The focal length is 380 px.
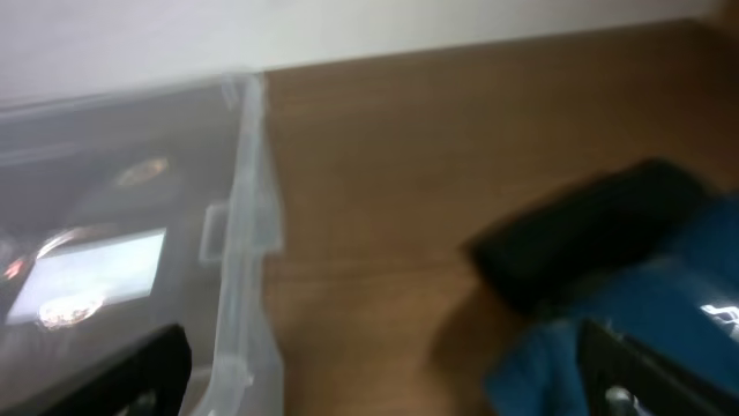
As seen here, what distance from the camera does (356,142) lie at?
454 millimetres

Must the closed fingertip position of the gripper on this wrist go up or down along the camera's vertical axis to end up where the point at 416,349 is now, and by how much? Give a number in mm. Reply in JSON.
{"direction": "down", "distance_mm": 70}

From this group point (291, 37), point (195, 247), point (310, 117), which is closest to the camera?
point (195, 247)

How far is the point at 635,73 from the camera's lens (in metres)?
0.504

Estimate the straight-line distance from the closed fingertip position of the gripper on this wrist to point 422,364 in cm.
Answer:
19.3

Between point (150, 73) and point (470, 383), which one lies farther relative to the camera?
point (150, 73)

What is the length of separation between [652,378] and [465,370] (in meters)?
0.215

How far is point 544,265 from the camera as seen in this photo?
0.309 meters

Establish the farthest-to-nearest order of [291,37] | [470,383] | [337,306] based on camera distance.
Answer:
[291,37] > [337,306] > [470,383]

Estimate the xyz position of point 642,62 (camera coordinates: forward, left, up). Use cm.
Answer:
(52.1, -38.8, 20.2)

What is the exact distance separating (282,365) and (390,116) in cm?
32.9

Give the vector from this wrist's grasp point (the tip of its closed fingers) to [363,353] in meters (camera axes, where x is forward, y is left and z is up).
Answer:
(0.182, 0.002, -0.073)

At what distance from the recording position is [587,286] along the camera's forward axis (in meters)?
0.289

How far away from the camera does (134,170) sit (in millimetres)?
341

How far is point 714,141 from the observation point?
396mm

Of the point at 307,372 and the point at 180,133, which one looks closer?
the point at 307,372

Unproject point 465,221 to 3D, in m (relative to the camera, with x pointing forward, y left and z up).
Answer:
(0.354, -0.094, -0.014)

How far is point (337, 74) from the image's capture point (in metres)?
0.578

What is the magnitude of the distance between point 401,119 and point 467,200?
0.159m

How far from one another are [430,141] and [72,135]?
0.347 metres

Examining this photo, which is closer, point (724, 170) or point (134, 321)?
point (134, 321)

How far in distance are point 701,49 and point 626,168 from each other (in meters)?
0.319

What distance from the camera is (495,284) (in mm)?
304

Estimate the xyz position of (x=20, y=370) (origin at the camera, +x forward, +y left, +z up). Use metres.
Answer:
(0.290, 0.270, -0.127)

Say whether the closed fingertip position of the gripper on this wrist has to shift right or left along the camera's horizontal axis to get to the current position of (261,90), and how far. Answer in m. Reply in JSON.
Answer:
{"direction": "left", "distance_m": 0.085}

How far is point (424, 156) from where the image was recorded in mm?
425

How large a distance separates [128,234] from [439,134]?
1.170ft
